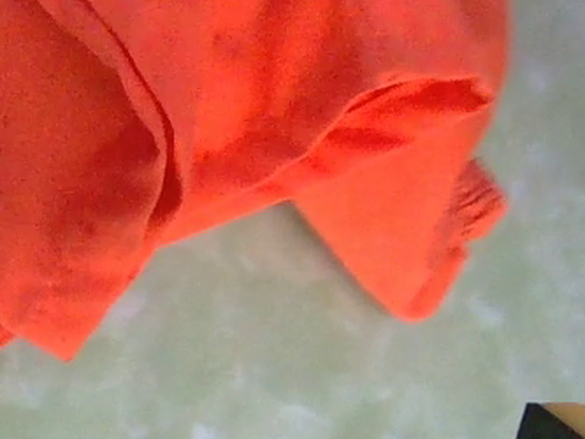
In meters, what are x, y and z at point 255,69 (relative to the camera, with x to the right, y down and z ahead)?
(-0.011, -0.046, 0.210)

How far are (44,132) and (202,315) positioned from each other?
104 millimetres

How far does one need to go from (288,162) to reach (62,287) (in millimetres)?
76

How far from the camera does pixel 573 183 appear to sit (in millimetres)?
400

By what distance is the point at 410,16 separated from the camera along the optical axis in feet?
0.653

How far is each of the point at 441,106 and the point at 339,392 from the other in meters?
0.133

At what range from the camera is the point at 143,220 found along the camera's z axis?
188 mm

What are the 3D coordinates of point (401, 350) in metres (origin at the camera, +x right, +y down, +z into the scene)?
(0.047, 0.057, 0.316)

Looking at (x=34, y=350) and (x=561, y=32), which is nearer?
(x=34, y=350)

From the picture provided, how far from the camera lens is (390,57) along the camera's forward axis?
0.188 metres

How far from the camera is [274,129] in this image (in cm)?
21.0

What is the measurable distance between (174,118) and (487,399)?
231mm

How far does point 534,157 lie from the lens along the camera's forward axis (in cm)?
38.4

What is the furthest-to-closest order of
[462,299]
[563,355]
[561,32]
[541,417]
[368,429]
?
1. [561,32]
2. [563,355]
3. [462,299]
4. [368,429]
5. [541,417]

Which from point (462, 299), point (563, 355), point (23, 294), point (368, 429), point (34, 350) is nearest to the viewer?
point (23, 294)

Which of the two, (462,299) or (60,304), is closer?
(60,304)

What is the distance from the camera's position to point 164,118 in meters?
0.178

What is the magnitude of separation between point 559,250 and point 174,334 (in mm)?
226

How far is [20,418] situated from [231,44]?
139 mm

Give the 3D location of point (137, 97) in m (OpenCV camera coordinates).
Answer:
(-0.039, -0.031, 0.171)

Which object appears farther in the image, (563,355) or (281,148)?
(563,355)

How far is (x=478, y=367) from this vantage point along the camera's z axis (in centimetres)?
34.1

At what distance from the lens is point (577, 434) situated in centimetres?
8.7
